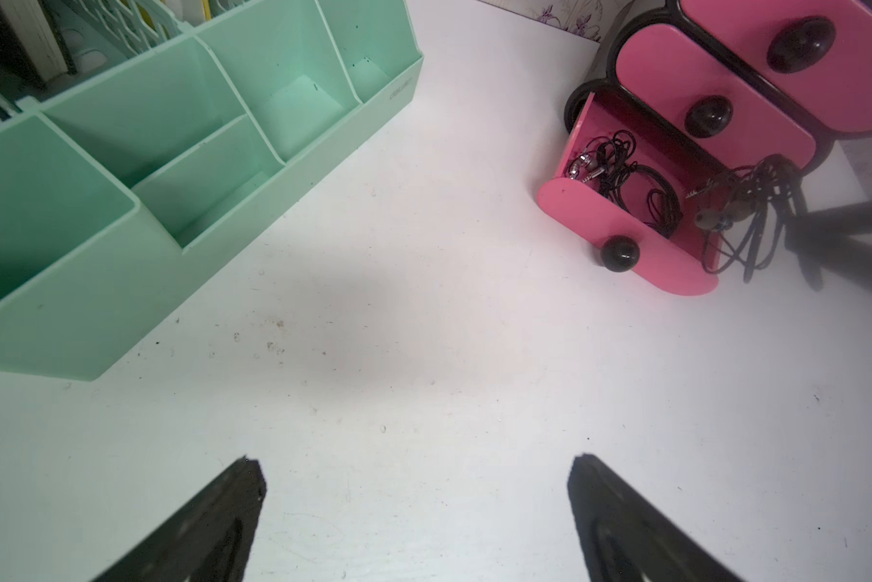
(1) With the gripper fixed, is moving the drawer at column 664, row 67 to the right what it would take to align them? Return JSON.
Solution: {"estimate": false}
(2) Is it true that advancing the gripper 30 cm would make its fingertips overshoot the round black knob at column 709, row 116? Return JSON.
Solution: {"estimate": true}
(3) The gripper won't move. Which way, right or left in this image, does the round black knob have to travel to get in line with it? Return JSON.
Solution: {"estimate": "left"}
